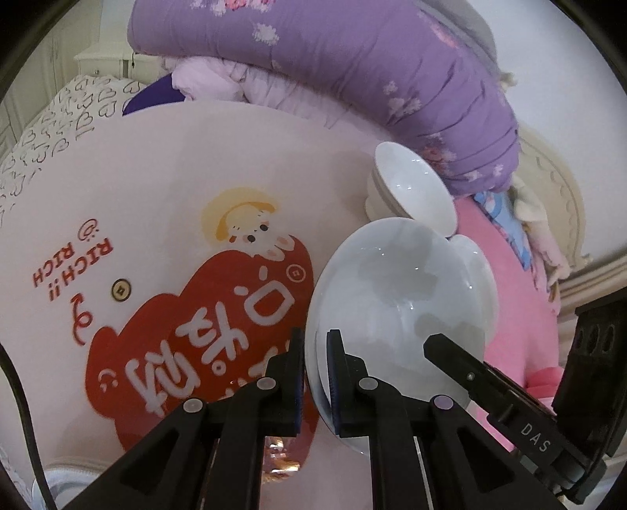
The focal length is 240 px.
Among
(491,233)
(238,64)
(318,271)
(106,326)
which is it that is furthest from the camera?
(491,233)

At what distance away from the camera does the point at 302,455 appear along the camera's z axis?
0.501 feet

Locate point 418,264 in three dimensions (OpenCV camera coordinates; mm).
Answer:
(74, -4, 162)

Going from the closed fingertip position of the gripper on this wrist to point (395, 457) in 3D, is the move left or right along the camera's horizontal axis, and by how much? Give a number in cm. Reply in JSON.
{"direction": "right", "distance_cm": 2.1}

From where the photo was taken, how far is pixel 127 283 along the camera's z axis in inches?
5.73

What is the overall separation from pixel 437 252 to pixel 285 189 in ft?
0.490

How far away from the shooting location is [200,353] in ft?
0.504

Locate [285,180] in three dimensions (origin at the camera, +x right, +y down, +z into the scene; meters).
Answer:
(-0.026, -0.088, 0.236)

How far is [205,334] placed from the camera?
160 mm

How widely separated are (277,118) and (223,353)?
0.265 meters

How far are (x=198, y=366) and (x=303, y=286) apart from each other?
0.103 meters

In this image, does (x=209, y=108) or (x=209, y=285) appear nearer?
(x=209, y=285)

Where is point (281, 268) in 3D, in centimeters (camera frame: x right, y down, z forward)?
(-2.4, -0.1, 20.2)

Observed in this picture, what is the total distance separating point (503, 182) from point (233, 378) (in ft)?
2.219

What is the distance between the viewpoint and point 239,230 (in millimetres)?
198

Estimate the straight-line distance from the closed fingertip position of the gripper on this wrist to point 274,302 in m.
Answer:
0.066

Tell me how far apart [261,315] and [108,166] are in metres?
0.200

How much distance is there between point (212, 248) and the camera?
0.602 feet

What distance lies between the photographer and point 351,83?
0.988 feet

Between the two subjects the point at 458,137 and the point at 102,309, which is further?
the point at 458,137

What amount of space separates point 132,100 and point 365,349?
673 millimetres

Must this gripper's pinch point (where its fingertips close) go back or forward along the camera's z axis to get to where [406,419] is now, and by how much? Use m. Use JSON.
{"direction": "back", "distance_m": 0.072}

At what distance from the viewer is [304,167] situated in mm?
254

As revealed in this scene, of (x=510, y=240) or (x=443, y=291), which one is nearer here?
(x=443, y=291)

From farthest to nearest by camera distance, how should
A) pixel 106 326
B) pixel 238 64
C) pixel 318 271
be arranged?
pixel 238 64, pixel 318 271, pixel 106 326

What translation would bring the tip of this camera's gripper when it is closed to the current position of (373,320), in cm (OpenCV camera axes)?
(4.5, 0.2, 4.7)

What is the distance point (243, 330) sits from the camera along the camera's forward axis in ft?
0.564
